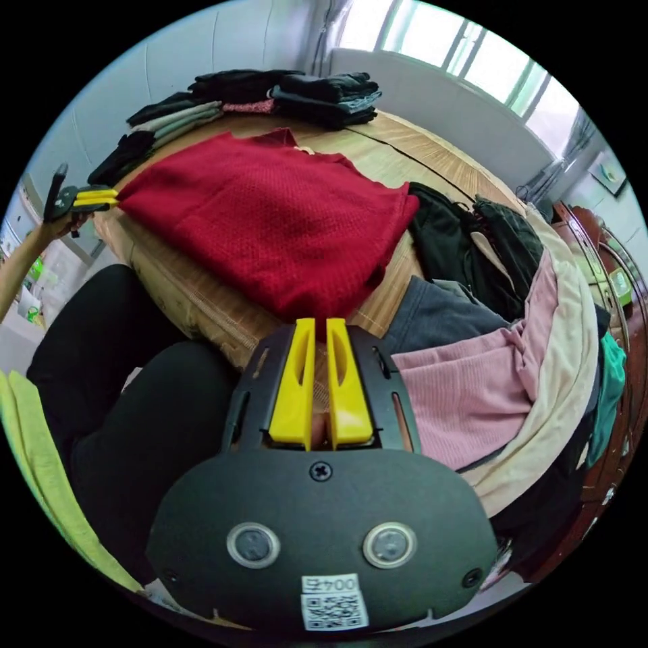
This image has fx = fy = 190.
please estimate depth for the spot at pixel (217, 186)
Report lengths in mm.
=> Roughly 238 millimetres from the viewpoint.
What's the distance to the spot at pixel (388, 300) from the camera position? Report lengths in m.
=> Maybe 0.265 metres.
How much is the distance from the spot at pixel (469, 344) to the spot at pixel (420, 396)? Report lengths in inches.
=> 3.9 inches
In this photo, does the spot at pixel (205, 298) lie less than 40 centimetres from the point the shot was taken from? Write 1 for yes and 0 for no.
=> 1
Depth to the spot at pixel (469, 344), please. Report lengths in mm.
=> Estimated at 207 millimetres.
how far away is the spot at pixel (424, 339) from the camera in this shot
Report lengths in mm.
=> Maybe 228 millimetres.
